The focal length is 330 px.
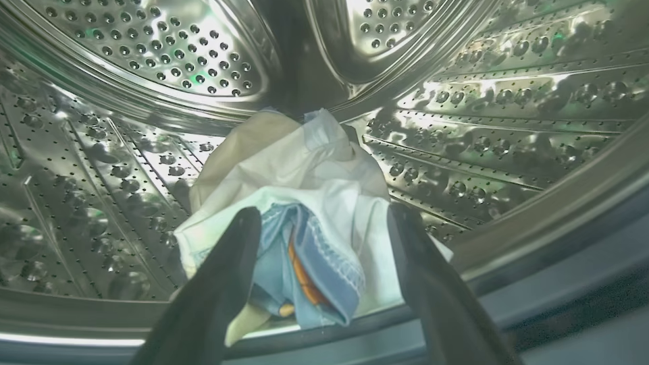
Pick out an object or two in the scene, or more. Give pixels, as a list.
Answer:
- steel drum (124, 19)

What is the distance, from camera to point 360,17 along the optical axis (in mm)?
317

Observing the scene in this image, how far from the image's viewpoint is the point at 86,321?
0.452ft

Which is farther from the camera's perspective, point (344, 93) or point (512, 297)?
point (344, 93)

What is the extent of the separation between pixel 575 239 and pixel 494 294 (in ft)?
0.11

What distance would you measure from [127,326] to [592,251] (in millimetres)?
179

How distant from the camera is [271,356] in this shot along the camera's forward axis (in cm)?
13.6

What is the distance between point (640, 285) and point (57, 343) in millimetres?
201

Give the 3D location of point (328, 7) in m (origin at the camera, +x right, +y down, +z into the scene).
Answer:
(0.004, -0.161, 0.302)

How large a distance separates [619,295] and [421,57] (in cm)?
28.5

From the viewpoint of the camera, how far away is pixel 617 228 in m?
0.10

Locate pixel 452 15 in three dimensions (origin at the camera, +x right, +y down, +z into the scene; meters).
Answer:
(0.122, -0.159, 0.305)

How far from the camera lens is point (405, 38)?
32.9 centimetres

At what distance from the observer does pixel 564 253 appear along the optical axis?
106 mm

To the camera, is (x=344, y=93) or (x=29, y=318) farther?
(x=344, y=93)

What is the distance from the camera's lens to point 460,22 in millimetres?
301

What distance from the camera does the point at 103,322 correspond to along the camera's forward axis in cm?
14.0
